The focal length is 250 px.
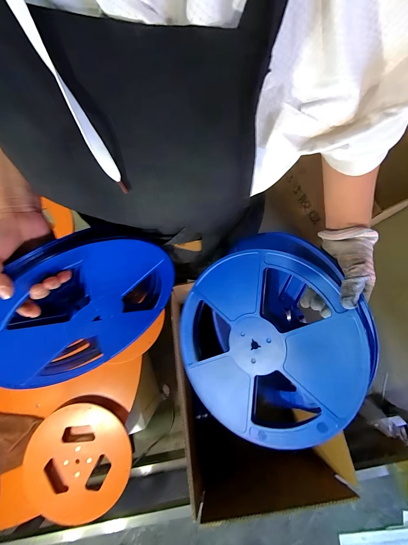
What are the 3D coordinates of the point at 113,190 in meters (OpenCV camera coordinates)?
(-0.088, -0.079, 0.241)

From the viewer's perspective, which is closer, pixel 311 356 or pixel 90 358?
pixel 311 356

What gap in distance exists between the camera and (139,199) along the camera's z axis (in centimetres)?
25.3

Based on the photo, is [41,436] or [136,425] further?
[136,425]

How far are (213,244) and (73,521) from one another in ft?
2.52

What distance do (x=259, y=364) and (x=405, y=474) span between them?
0.77m

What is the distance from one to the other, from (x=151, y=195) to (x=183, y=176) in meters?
0.04

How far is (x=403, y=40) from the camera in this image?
0.16 metres

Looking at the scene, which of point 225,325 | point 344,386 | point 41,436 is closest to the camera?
point 344,386

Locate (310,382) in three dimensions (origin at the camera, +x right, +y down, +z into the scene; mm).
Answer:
(162, 167, 380)

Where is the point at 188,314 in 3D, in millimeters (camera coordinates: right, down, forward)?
(-32, 86, 509)

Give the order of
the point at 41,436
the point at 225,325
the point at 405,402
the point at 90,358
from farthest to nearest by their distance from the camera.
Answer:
the point at 405,402 → the point at 41,436 → the point at 225,325 → the point at 90,358

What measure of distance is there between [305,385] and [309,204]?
96.9 cm

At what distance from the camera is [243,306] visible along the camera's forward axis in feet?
1.46

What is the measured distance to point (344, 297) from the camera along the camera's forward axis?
13.94 inches

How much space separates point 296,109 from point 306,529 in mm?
984

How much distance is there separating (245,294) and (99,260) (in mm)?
248

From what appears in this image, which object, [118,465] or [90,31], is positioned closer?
[90,31]

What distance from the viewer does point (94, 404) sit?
0.69 metres

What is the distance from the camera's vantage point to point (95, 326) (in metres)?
0.45

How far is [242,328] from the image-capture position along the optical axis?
44.4 centimetres

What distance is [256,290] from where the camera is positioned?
1.414ft

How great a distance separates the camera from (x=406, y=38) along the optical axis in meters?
0.16
